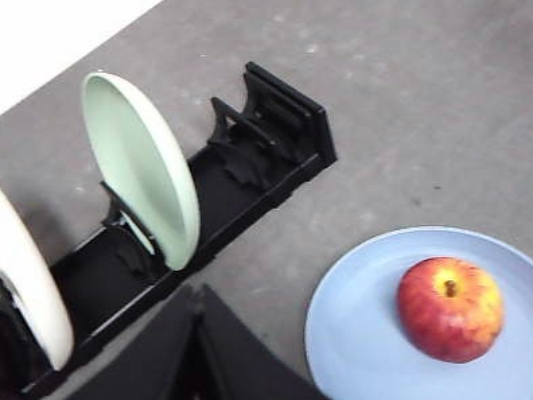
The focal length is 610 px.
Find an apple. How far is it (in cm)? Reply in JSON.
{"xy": [448, 298], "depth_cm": 44.1}
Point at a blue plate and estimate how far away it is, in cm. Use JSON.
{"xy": [526, 383], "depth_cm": 45.2}
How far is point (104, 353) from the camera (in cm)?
58.4
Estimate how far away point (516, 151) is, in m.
0.57
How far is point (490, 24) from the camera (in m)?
0.68
